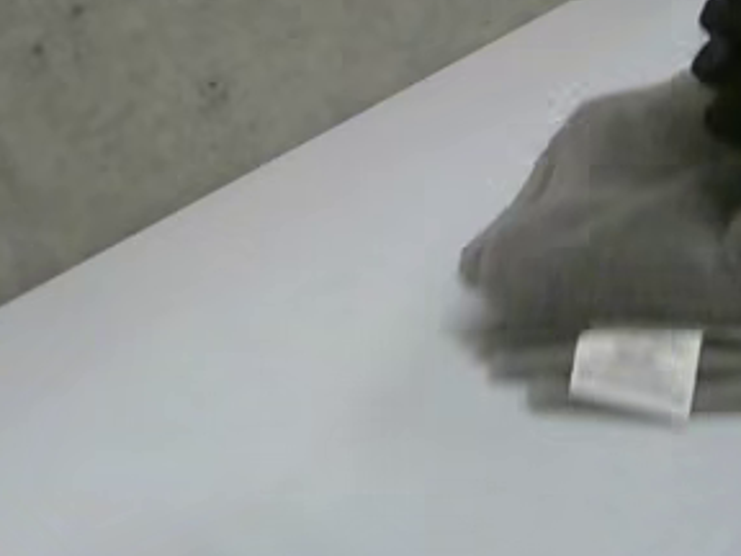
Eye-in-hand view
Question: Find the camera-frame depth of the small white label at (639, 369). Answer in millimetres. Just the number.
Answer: 390

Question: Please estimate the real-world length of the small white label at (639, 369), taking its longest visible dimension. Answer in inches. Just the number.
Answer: 2.0

